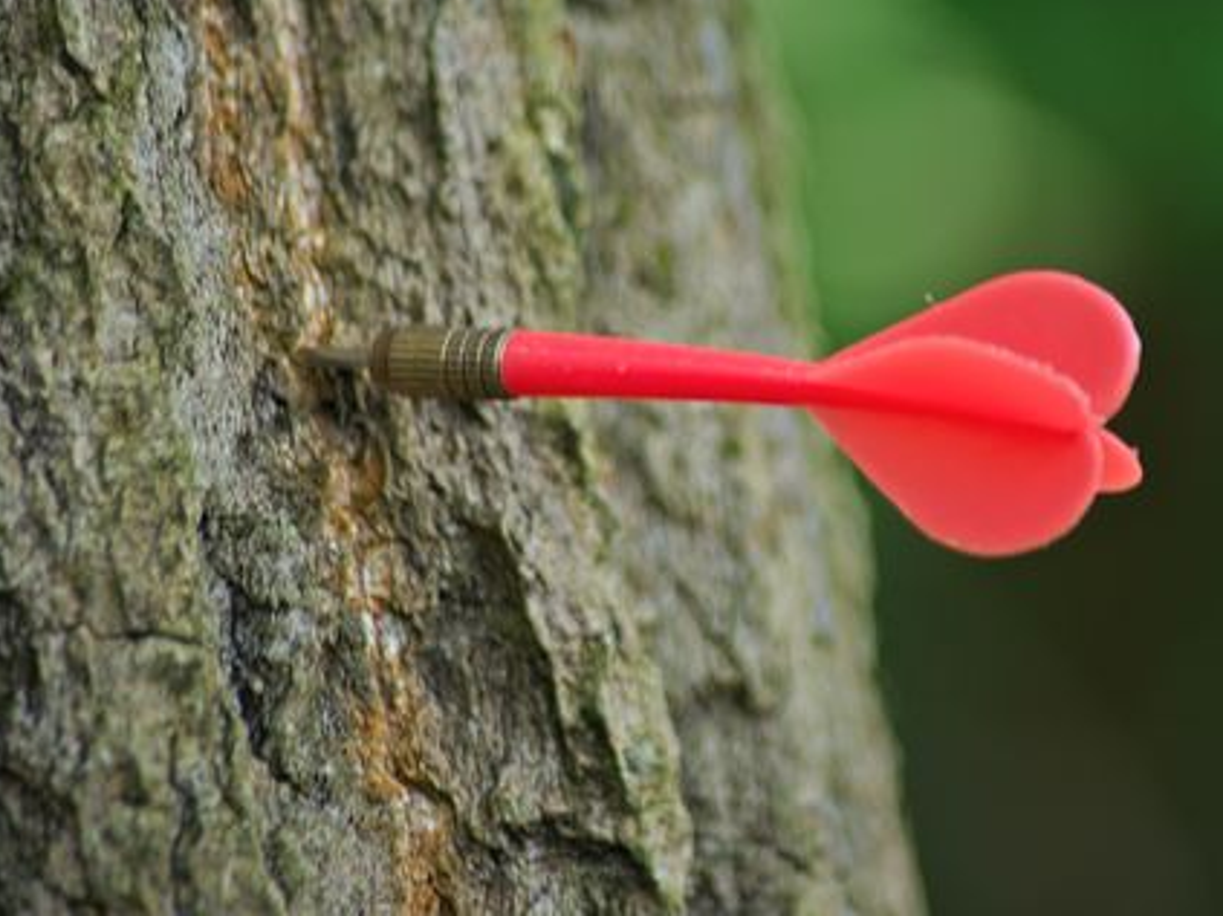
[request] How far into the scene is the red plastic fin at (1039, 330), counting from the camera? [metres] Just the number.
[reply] 0.440
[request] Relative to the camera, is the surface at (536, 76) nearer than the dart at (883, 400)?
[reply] Nope.
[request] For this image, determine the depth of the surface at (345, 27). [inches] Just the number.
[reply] 19.1
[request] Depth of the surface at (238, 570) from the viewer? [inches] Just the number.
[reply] 17.3
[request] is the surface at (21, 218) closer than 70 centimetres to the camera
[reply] Yep.
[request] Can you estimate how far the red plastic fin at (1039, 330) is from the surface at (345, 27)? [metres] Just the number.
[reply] 0.121
